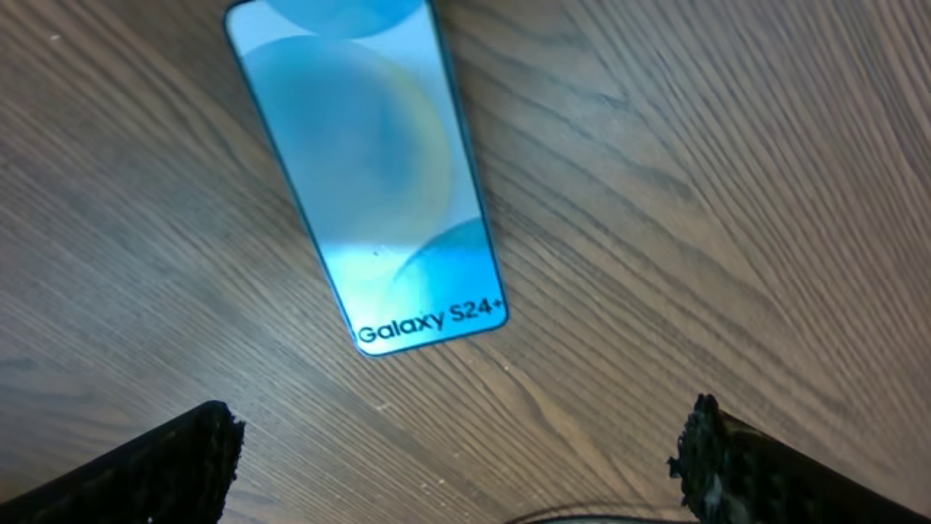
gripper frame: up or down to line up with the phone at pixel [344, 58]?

The gripper should go up.

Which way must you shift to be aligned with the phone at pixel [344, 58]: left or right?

Going by the photo, left.

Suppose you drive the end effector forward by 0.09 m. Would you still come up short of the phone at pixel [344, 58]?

Yep

